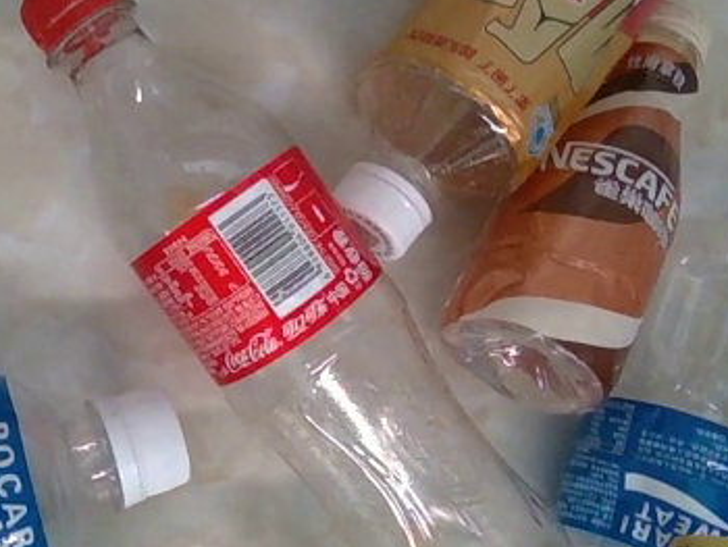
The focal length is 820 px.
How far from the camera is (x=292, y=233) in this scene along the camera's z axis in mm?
223

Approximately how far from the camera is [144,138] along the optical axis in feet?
0.757

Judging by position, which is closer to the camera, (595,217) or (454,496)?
(454,496)

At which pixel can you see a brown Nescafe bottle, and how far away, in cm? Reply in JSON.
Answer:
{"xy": [583, 236], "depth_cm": 26.6}

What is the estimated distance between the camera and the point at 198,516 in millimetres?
265

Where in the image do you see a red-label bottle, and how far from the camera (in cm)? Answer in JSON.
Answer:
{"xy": [279, 329], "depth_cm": 22.2}

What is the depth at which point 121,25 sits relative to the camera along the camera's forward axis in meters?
0.236

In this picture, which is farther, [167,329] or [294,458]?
[167,329]

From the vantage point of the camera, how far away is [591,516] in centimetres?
28.3

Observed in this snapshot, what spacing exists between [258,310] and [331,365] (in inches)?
1.03

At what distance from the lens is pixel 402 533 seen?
0.803 feet

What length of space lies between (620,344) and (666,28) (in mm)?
131

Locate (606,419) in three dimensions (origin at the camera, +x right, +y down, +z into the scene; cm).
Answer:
(8.1, 4.9, 29.2)

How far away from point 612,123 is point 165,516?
7.84 inches

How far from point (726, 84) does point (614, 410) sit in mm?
169

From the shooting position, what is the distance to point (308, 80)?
29.8 centimetres

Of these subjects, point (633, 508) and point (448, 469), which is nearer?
point (448, 469)

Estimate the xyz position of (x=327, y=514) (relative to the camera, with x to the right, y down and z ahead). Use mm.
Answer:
(-12, 75, 256)

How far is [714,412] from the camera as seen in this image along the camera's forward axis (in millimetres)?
290
